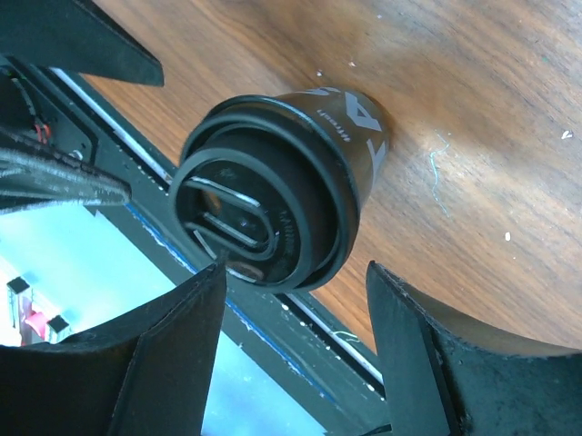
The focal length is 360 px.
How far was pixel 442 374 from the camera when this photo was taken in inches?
2.79

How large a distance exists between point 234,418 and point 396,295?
20.52 inches

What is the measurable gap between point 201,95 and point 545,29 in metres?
0.218

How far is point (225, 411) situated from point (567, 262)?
49.6cm

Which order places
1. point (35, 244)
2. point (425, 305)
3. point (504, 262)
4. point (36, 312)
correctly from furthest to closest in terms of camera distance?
point (36, 312), point (35, 244), point (504, 262), point (425, 305)

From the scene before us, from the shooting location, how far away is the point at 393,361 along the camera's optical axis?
106 millimetres

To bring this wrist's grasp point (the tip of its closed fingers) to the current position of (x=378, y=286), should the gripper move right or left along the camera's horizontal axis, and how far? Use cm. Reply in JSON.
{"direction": "right", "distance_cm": 3.0}

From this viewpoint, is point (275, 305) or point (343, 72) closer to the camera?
point (343, 72)

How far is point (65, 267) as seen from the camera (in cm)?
56.0

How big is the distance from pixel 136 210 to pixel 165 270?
0.076 metres

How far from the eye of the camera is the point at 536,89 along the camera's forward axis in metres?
0.172

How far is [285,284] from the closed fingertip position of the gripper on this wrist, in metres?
0.010

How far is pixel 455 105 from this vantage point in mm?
193

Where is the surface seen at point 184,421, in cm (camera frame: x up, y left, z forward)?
(-5.3, 3.0, 9.4)

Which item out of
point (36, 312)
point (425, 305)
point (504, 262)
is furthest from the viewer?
point (36, 312)

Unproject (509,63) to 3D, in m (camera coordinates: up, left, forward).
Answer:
(0.078, -0.103, 0.172)

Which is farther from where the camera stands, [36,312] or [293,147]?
[36,312]

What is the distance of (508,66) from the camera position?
17.3cm

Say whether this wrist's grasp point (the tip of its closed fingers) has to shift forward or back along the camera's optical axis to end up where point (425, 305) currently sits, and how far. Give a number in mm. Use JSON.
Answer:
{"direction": "back", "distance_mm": 54}

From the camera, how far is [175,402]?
8.8cm

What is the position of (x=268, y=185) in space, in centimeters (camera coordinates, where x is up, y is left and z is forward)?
(1.4, 1.1, 13.5)

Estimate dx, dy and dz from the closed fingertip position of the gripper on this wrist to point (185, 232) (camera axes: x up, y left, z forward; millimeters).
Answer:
(14, 51, 15)

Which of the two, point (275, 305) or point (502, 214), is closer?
point (502, 214)

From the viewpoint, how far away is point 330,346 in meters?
0.349

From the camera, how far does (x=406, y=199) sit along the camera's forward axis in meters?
0.234

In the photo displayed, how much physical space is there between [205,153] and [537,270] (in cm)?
20.5

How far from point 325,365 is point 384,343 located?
0.878 feet
